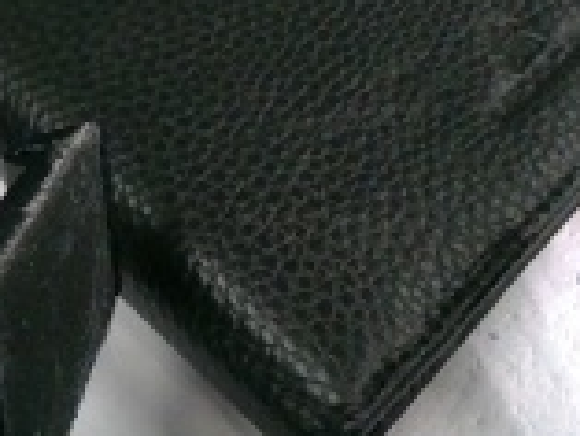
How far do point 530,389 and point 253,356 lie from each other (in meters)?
0.043

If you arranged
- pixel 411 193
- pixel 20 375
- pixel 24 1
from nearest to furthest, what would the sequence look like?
1. pixel 20 375
2. pixel 411 193
3. pixel 24 1

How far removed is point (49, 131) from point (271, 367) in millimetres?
41

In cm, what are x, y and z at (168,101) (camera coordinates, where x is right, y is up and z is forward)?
(-1.6, 1.5, 10.5)

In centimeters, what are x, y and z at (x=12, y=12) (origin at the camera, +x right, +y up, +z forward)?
(-4.0, 3.0, 11.7)

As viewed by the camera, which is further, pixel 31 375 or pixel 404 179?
pixel 404 179

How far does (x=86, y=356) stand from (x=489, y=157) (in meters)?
0.054

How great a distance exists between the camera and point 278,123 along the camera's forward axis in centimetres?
10.3

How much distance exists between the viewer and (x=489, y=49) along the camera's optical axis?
11.1 cm

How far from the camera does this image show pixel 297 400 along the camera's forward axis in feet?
0.313

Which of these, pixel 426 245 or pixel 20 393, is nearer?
pixel 20 393

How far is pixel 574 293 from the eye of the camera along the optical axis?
0.401 ft

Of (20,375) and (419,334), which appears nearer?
(20,375)

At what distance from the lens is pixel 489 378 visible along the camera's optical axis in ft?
0.383

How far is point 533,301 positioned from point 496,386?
1.5 cm

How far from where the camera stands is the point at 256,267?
10.3 cm

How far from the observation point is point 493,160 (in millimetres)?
101

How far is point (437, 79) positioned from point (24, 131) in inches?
2.16

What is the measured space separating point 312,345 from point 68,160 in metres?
0.037

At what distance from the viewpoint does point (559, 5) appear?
0.117 metres

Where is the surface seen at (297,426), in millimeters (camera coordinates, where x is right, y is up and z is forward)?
(1, -25, 94)

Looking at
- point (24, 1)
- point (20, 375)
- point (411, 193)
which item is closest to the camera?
point (20, 375)

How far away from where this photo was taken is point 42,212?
3.06 inches
